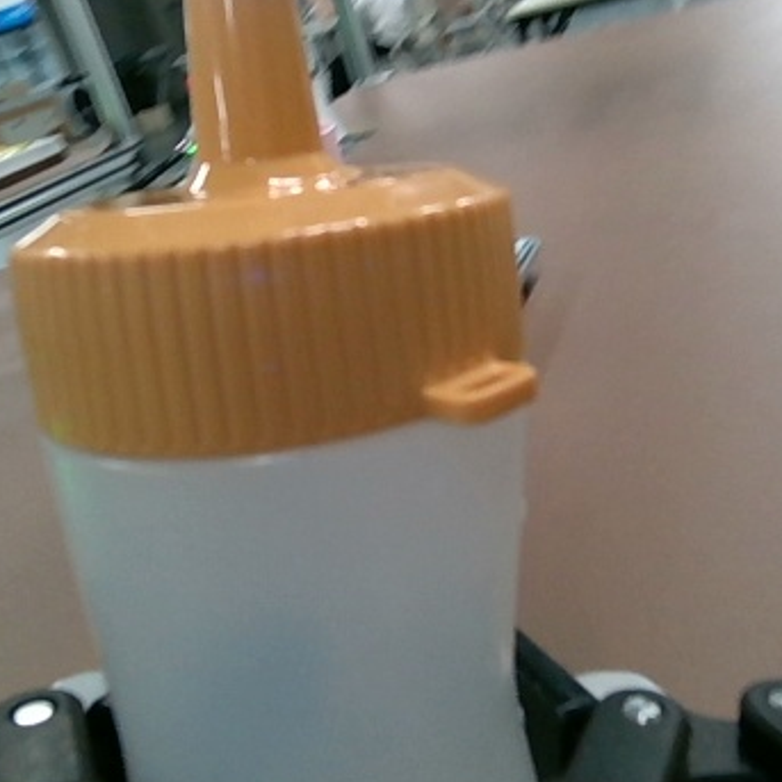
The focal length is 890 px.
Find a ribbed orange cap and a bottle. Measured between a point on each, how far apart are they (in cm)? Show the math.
Ribbed orange cap: at (297, 299), depth ~ 7.6 cm
Bottle: at (283, 384), depth ~ 7.6 cm
Gap across the image ~ 0.7 cm
Depth gap = 7.6 - 7.6 = 0.0 cm
Straight-line distance = sqrt(gap across the image**2 + depth gap**2) = sqrt(0.7**2 + 0.0**2) = 0.7 cm
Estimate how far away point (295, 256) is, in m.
0.076
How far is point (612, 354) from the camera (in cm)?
41.8
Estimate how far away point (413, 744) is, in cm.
9.1
